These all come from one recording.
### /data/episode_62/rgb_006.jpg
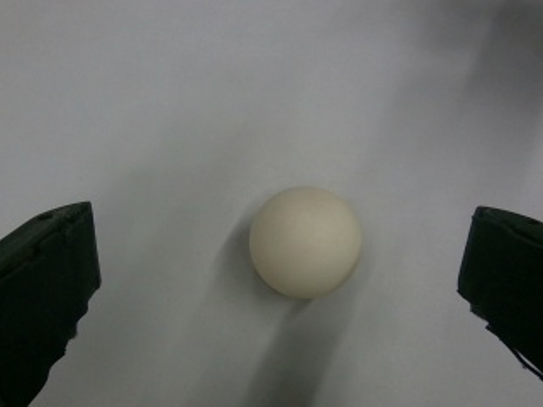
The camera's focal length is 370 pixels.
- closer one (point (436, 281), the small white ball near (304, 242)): the small white ball near (304, 242)
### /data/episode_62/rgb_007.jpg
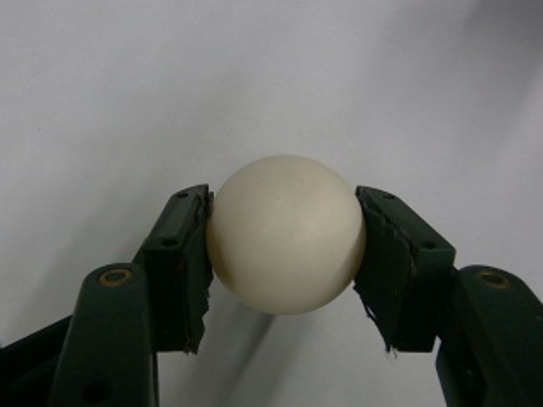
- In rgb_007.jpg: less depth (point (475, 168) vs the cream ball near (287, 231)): the cream ball near (287, 231)
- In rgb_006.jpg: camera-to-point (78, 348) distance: 12.8 cm
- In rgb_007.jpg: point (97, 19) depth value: 16.2 cm
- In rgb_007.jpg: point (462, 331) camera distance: 6.1 cm
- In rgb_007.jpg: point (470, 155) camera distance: 16.9 cm
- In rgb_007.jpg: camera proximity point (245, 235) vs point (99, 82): point (245, 235)
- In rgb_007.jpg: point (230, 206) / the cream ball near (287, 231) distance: 1.3 cm
